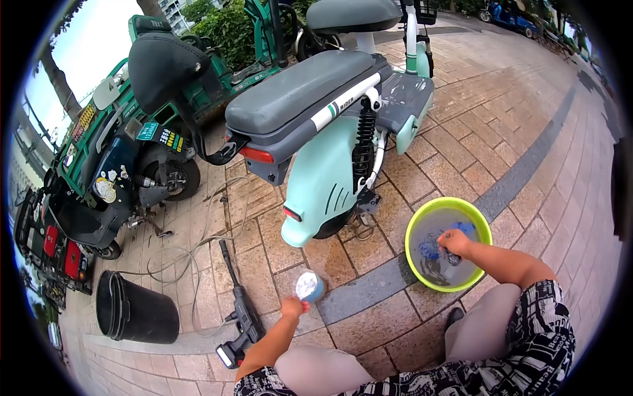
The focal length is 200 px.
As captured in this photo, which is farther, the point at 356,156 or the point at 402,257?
the point at 402,257

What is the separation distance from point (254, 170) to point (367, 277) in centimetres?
55.6

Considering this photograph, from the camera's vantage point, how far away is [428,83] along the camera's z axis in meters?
0.785

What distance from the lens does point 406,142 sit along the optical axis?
0.631 metres

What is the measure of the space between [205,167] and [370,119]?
4.374ft

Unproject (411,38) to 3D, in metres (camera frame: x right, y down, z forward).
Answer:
(0.431, -0.708, 0.679)

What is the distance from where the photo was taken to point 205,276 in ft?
2.769

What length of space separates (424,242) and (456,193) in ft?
1.044

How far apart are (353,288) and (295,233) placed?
1.104ft

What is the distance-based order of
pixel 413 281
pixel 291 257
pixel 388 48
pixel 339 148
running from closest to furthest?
pixel 339 148 → pixel 413 281 → pixel 291 257 → pixel 388 48

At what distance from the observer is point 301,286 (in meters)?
0.656

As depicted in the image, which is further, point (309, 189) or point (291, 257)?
point (291, 257)

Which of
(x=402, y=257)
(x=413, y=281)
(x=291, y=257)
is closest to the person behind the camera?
(x=413, y=281)

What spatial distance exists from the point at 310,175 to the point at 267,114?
231 millimetres

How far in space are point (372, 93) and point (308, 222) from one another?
0.345 metres

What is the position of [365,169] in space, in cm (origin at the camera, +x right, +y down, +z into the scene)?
(12.4, -5.3, 52.5)

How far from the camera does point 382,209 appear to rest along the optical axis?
31.45 inches

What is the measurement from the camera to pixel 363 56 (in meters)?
0.371

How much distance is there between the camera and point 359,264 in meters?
0.708

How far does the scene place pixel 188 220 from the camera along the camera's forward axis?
108.6cm

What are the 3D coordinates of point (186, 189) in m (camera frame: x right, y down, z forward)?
(-0.870, -0.003, 1.133)

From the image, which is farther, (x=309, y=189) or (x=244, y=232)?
(x=244, y=232)

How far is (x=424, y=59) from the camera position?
2.684ft
